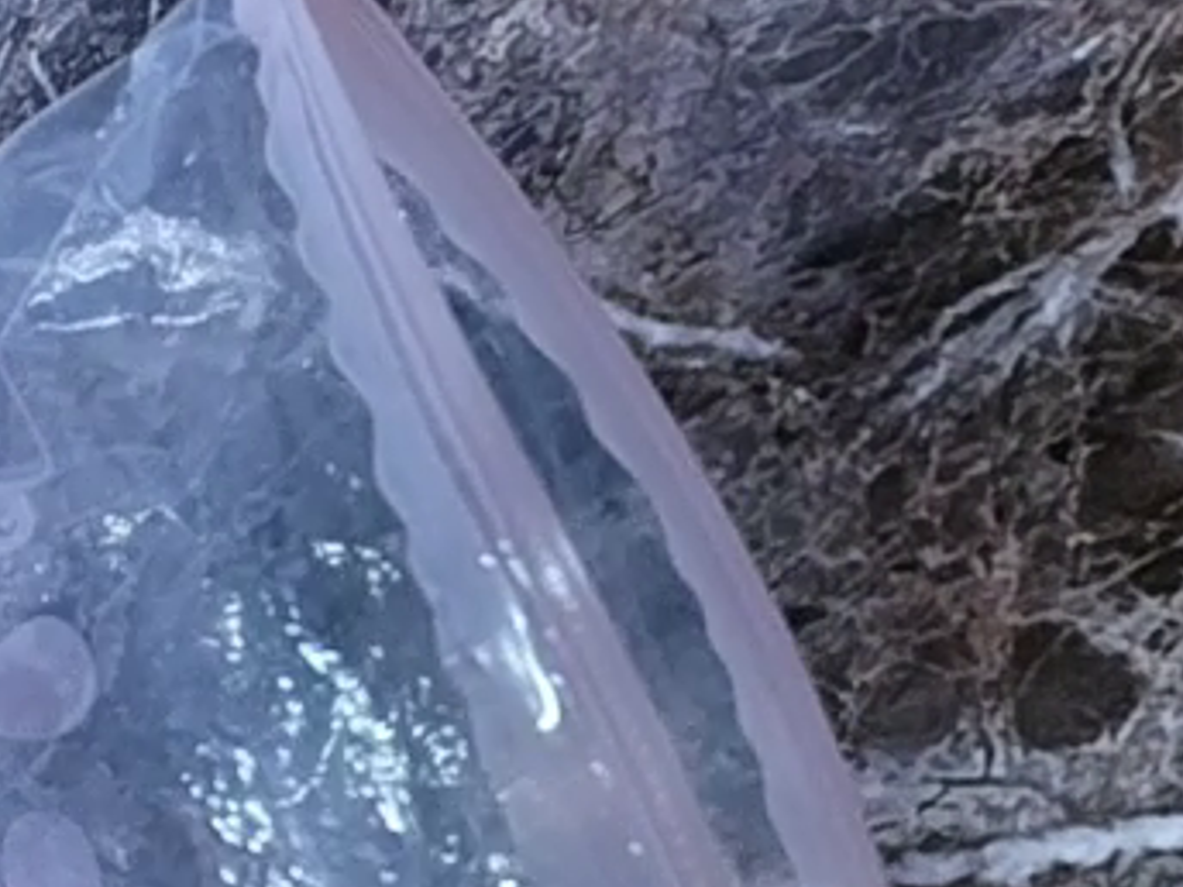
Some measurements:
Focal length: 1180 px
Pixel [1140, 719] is 0.0 inches above the counter.
